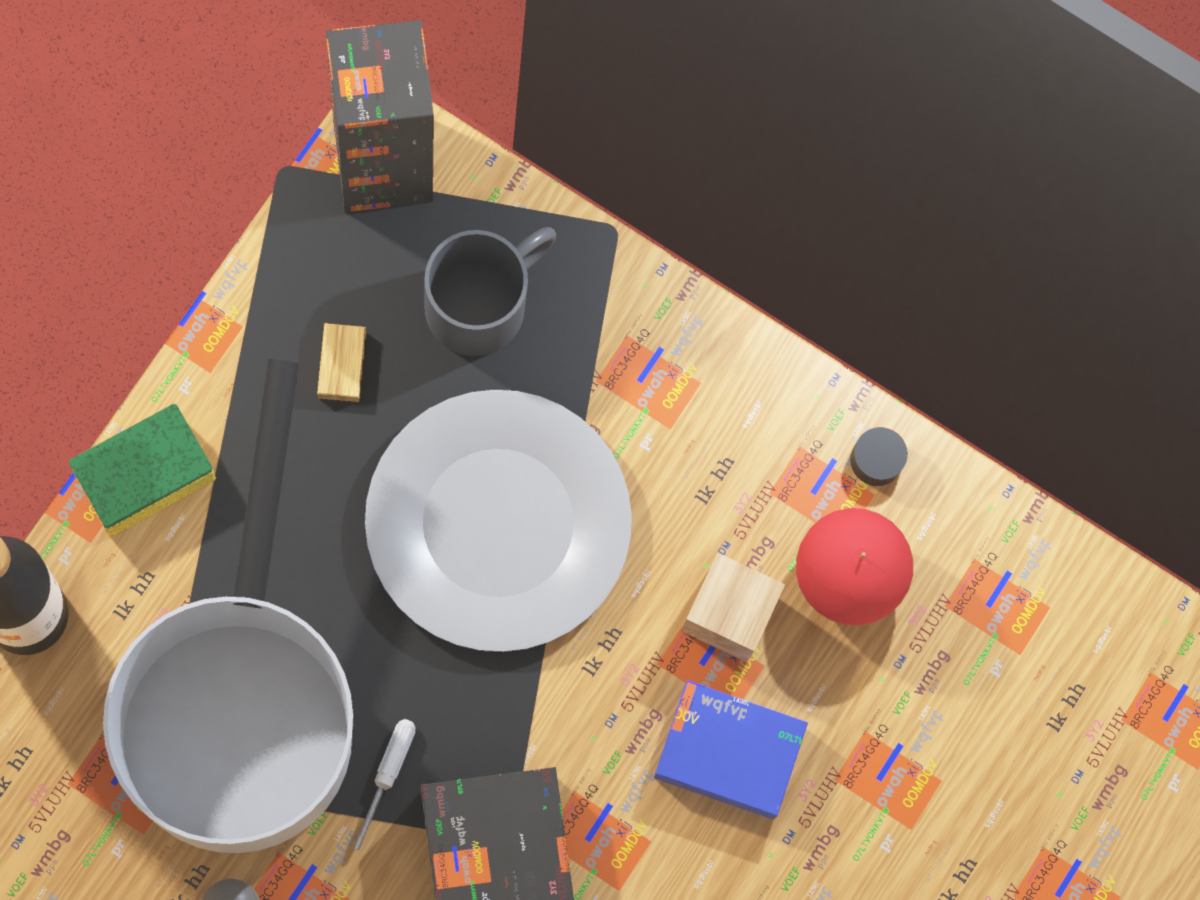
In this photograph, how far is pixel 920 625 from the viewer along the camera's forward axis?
234.3 cm

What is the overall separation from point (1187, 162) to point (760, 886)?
2.034 feet

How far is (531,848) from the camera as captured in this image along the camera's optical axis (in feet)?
7.386

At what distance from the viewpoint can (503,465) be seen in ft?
7.702

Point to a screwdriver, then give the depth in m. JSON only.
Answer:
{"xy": [389, 769], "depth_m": 2.286}

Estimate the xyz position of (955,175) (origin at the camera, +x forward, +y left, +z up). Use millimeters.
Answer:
(2683, -296, 228)

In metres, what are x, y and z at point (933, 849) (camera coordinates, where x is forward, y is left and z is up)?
(2.309, -0.239, -0.286)

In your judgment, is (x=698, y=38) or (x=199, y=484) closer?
(x=199, y=484)

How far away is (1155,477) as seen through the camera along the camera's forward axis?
3.066 meters

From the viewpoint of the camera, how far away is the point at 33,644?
2268 mm

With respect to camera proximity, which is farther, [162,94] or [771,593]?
[162,94]

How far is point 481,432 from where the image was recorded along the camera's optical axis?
7.699 ft

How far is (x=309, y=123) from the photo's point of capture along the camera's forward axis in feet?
10.995

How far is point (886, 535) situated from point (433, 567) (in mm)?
327

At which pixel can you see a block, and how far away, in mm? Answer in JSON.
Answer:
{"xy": [733, 607], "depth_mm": 2285}

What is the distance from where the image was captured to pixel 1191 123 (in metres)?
2.321

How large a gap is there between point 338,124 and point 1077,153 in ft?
2.050

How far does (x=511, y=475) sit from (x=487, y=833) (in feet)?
0.875

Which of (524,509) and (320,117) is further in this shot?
(320,117)
